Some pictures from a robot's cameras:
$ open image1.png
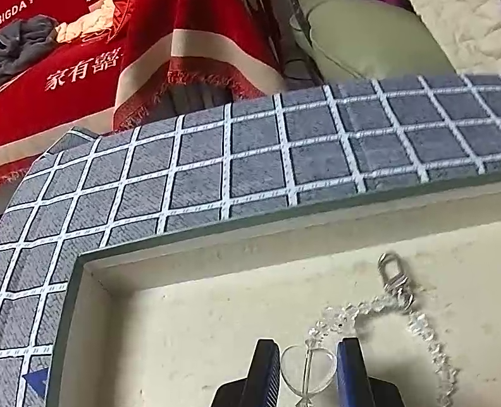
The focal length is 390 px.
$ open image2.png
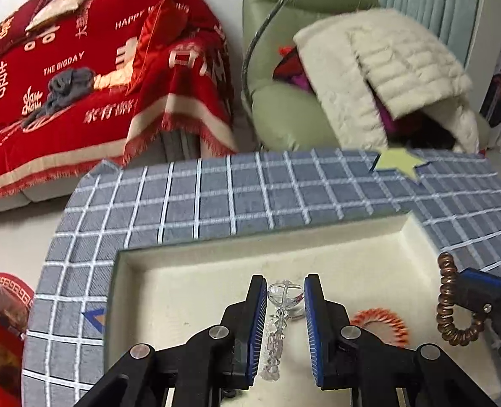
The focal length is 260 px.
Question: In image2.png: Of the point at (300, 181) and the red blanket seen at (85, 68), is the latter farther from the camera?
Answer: Yes

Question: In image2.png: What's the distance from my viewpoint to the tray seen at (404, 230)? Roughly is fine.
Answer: 24 centimetres

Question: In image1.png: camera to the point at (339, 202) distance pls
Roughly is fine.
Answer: 17 centimetres

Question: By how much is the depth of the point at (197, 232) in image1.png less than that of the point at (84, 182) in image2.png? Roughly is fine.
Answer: 16 centimetres

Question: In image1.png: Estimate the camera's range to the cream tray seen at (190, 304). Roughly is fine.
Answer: 18 centimetres

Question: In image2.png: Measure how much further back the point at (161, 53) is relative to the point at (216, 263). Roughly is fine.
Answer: 47 centimetres

